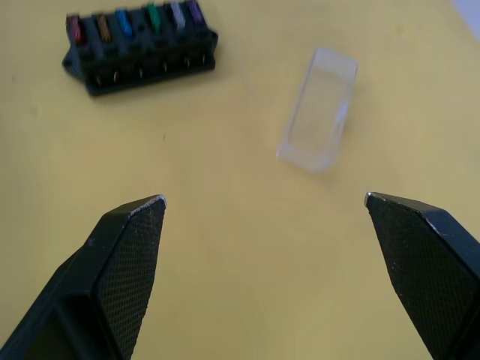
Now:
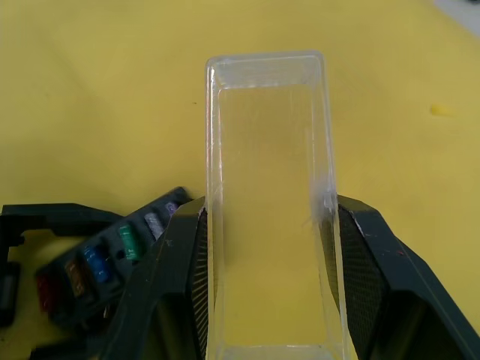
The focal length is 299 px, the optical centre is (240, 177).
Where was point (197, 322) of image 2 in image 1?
on the gripper
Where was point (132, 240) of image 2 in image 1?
[155, 17]
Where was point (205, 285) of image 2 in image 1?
on the gripper
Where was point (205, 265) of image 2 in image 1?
on the gripper
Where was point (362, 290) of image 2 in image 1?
on the gripper
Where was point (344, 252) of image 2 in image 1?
on the gripper
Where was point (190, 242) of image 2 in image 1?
on the gripper
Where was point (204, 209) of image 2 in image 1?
on the gripper
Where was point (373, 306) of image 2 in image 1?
on the gripper
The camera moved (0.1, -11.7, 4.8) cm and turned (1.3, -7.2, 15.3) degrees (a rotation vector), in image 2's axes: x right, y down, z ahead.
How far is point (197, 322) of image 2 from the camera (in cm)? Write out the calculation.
Match in image 1: it moves with the camera, so can't triangulate
Estimated depth ≈ 6.3 cm
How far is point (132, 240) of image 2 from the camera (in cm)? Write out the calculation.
Match in image 1: (155, 17)
Lens distortion: small
Without the rotation = (155, 17) rotated by (-1.3, 7.2, -15.3) degrees = (159, 53)
Parallax in y = 53 - 240 = -187 px
Pixels from centre = 53 - 177 = -124 px
Depth = (focal length · move down - pixels from centre · move ahead) / parallax = (299 · (-11.7) - (-124) · 4.8) / (-187) = (-3498.3 - (-595.2)) / (-187) = -2903.1 / (-187) = 15.5 cm
